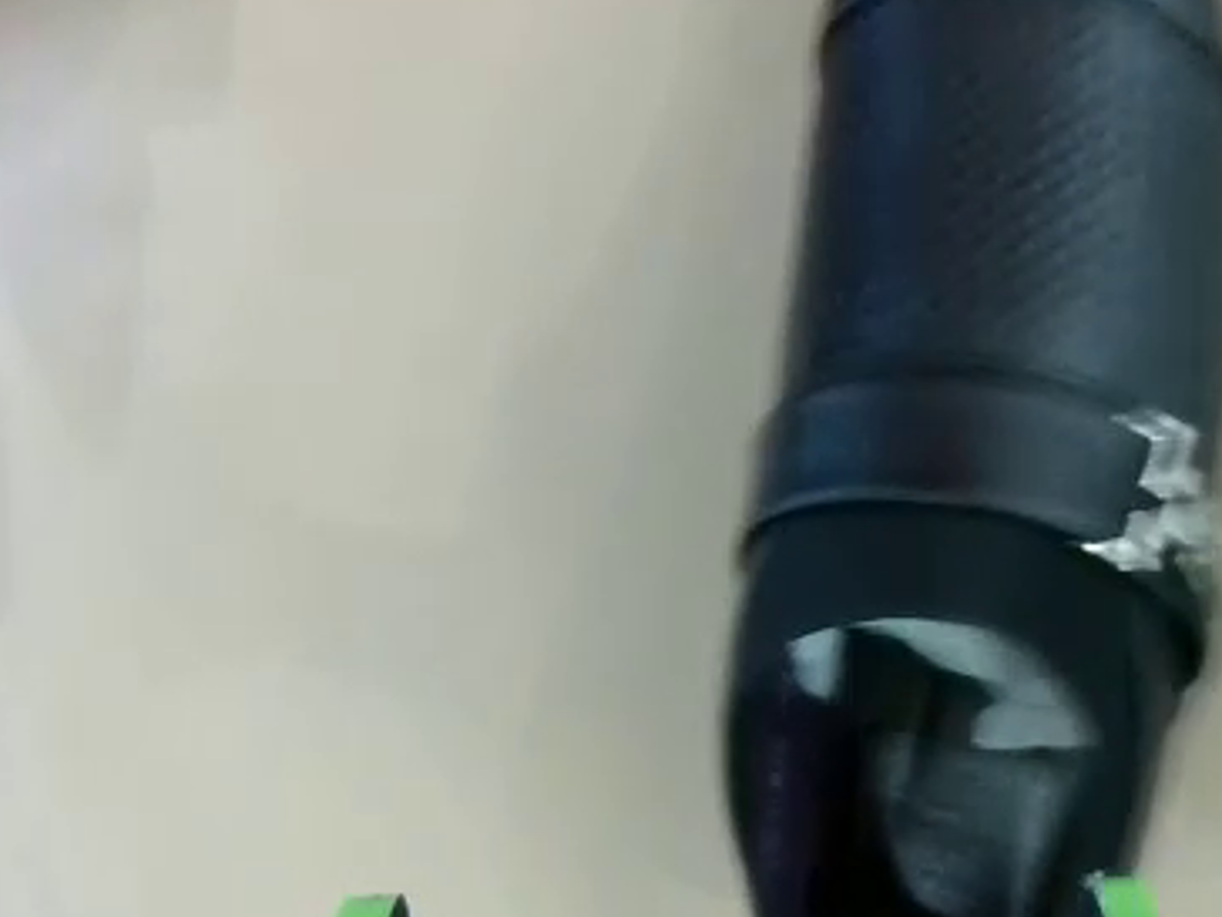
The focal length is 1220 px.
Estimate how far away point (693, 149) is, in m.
0.264
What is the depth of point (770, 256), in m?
0.265
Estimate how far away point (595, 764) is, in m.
0.318
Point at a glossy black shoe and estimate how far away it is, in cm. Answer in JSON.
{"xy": [978, 552], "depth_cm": 17.8}
